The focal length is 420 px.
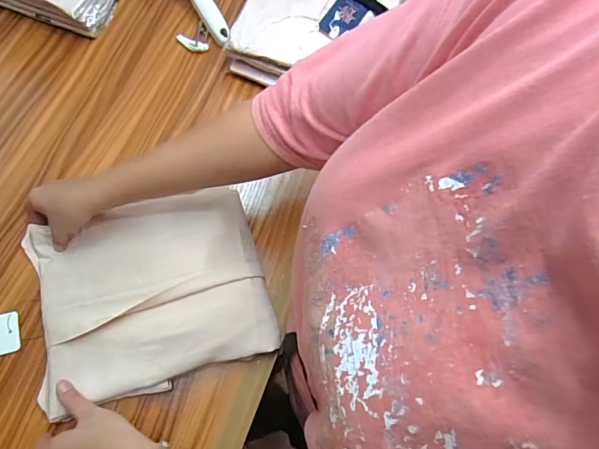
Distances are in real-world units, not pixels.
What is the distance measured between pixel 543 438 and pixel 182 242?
0.382 metres

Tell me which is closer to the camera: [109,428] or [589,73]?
[589,73]

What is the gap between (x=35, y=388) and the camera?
43.4 cm

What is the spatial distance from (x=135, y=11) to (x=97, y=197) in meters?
0.382

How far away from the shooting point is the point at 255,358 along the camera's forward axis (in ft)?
1.602

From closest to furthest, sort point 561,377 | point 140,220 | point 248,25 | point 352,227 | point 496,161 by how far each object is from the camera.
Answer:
1. point 561,377
2. point 496,161
3. point 352,227
4. point 140,220
5. point 248,25

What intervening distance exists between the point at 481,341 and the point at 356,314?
74 millimetres

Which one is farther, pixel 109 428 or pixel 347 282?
pixel 109 428

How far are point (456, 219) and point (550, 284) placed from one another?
0.162ft

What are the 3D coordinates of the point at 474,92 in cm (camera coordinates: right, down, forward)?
(8.3, -6.4, 21.4)

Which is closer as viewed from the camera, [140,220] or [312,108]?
[312,108]

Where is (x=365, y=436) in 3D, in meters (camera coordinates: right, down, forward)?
(0.031, 0.107, 0.223)

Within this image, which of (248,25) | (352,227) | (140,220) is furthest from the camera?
(248,25)

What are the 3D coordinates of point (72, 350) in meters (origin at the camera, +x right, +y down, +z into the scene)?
(-0.243, 0.135, 0.422)

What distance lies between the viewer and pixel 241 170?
1.292 feet

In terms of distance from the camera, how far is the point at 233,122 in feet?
1.250

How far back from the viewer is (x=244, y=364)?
0.485 m

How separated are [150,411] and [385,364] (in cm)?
33.2

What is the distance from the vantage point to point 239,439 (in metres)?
0.471

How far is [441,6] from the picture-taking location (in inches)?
9.88

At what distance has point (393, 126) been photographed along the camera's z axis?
25.0 cm

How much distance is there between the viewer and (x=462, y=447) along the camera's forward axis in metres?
0.187

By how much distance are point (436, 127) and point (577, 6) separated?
0.231 ft
